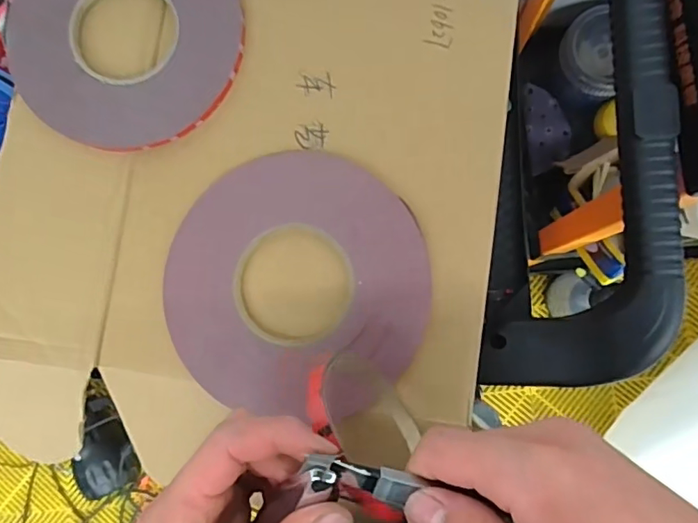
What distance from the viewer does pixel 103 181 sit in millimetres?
378

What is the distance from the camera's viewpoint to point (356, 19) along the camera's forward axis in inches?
14.92

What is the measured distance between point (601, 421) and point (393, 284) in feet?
3.739

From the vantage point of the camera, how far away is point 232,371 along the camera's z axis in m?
0.356

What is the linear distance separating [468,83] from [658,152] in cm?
14.2

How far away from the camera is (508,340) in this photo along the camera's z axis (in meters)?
0.422

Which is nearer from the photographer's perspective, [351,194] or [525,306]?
[351,194]

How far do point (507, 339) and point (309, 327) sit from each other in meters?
0.168

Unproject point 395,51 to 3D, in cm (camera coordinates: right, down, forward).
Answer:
(3.3, -14.8, 37.4)

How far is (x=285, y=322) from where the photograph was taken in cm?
36.0

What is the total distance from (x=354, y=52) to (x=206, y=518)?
30.5cm

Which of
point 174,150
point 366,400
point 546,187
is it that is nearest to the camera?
point 366,400

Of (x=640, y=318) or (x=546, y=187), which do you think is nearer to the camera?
(x=640, y=318)

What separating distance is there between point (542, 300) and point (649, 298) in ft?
3.022

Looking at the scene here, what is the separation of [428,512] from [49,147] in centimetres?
34.4

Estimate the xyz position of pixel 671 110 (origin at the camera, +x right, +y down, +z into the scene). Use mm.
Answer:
(224, -104, 368)

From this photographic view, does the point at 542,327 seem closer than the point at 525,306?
Yes

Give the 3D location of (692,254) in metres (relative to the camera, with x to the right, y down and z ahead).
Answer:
(0.797, -0.017, 1.231)

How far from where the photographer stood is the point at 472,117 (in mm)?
366

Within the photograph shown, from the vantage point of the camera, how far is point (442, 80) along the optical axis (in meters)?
0.370

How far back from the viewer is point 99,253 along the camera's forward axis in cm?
37.7

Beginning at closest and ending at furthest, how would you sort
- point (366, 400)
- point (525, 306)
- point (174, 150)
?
point (366, 400) < point (174, 150) < point (525, 306)

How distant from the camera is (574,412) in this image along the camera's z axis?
128.8 cm
